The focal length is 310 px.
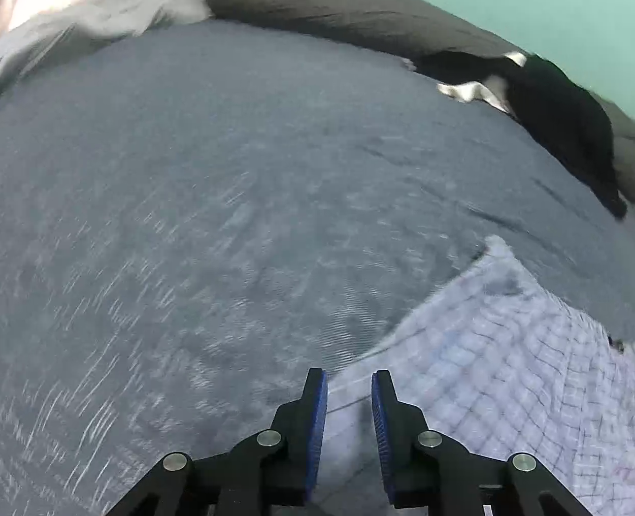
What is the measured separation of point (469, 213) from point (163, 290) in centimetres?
25.3

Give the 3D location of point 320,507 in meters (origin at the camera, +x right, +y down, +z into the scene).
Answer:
(-0.001, 0.105, 0.103)

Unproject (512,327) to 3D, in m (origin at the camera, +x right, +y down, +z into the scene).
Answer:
(0.132, 0.044, 0.179)

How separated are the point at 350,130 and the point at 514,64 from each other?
0.610 m

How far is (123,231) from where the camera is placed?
0.172 meters

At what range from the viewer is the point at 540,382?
0.155 meters

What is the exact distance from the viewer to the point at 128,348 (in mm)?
130

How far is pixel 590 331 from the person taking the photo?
0.187 m

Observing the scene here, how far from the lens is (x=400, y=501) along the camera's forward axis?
0.188 feet

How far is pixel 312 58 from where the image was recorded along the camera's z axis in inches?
20.21

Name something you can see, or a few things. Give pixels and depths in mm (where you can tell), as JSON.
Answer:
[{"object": "teal wall", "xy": [549, 0]}, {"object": "dark blue bedspread", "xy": [184, 213], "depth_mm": 191}]

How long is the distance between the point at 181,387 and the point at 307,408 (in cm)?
7.0

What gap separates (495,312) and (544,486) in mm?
159

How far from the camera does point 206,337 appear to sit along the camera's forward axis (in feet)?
0.471

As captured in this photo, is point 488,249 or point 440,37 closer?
point 488,249

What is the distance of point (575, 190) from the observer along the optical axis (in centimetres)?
44.6

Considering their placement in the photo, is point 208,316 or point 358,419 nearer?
point 358,419

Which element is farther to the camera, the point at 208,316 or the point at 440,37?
the point at 440,37
